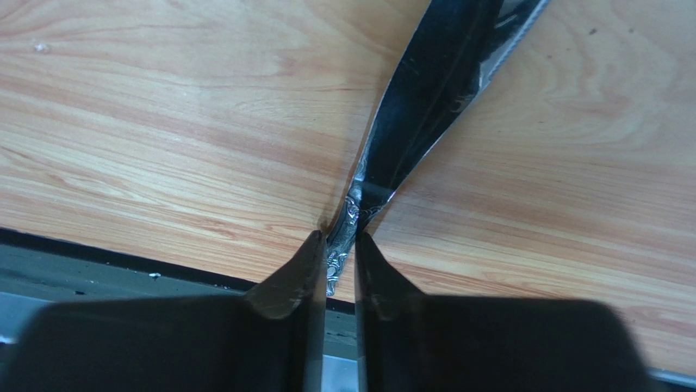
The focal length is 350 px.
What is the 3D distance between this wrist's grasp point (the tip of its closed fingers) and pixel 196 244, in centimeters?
8.4

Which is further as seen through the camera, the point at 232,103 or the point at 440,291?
the point at 440,291

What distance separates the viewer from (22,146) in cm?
13.3

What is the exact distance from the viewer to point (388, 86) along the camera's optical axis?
8.7 cm

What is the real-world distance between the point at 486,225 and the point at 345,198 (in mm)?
53

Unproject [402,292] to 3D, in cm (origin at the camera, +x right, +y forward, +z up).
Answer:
(1.4, 8.2, -2.3)

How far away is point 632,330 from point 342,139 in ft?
0.657

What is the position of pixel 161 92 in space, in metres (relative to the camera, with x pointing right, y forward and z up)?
(-0.053, 0.100, 0.029)

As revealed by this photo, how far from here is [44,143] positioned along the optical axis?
0.425 feet

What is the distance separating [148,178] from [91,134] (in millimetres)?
25

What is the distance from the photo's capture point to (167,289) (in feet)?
0.802

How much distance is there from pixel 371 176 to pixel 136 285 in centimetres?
21.9

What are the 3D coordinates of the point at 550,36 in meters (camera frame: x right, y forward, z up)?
(0.043, 0.071, 0.033)

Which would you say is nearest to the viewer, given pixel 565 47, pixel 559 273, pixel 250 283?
pixel 565 47

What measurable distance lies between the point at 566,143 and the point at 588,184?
0.021 m

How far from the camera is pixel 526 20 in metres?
0.069

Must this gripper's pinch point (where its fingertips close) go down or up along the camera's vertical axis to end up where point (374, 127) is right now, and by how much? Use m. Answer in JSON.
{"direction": "up", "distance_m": 0.036}

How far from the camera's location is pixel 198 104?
10.2 cm

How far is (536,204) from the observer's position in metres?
0.115

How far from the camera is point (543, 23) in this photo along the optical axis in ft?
0.228

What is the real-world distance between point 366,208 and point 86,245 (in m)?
0.192

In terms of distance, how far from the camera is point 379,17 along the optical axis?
2.90 inches

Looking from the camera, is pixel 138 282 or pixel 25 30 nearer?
pixel 25 30

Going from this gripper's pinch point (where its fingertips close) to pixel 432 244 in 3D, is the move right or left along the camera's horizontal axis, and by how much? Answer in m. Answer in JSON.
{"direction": "right", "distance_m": 0.038}

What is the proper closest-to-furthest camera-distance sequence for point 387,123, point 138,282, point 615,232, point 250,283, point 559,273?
point 387,123, point 615,232, point 559,273, point 250,283, point 138,282

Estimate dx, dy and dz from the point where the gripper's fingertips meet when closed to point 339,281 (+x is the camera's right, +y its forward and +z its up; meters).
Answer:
(-0.002, 0.046, -0.031)

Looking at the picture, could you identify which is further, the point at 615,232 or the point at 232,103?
the point at 615,232
